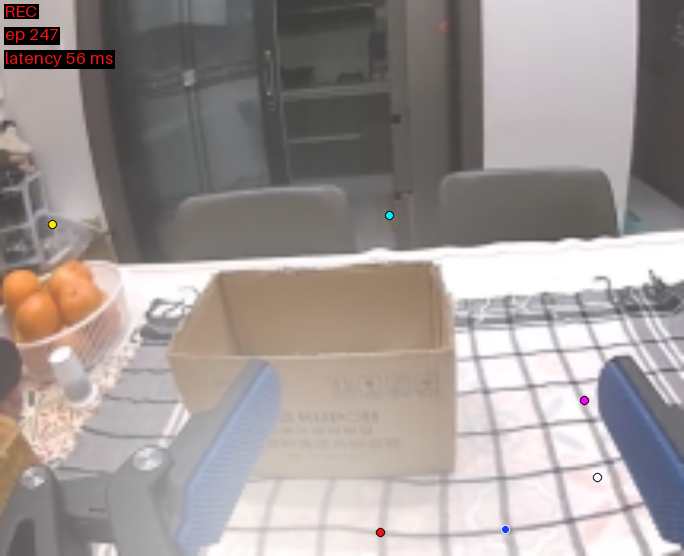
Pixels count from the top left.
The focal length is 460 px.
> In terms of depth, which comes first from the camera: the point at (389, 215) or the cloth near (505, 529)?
the cloth near (505, 529)
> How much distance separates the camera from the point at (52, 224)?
168.6 cm
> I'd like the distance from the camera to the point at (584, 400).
43.0 cm
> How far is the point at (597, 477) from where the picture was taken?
34.3 cm
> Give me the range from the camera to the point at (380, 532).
34.6 cm
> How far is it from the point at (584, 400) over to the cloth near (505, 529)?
18.3 cm
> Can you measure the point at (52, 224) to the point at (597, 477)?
205.3 cm
